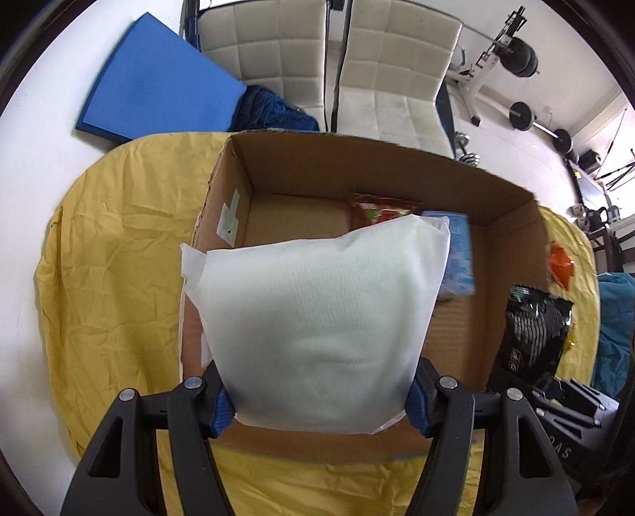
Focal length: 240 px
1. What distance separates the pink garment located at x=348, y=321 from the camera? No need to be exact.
I can't tell, because I don't see any pink garment.
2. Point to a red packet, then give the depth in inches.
x=377, y=208, 10 inches
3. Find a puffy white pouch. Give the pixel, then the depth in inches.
x=318, y=318, 3 inches
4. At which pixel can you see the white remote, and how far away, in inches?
I don't see a white remote.
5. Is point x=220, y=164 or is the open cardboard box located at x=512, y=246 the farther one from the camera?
The open cardboard box located at x=512, y=246
